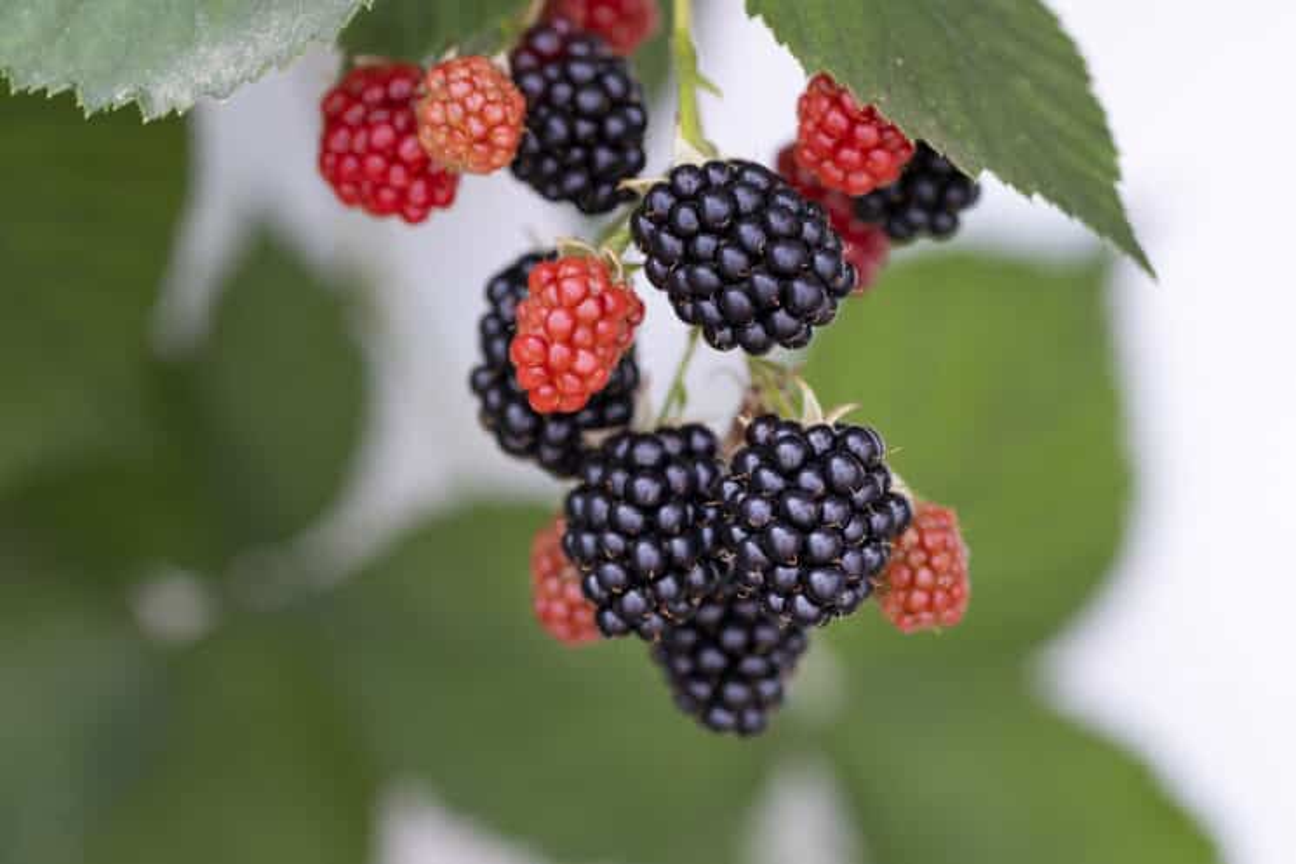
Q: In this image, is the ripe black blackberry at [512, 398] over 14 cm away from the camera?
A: yes
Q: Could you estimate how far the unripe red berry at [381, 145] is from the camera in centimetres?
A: about 27.9 cm
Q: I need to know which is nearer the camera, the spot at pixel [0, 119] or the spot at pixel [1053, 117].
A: the spot at pixel [1053, 117]
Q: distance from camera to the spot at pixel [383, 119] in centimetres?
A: about 28.1 cm
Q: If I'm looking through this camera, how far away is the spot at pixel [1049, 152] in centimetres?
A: about 26.9 cm
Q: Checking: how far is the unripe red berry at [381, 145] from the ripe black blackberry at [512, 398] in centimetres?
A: about 3.2 cm
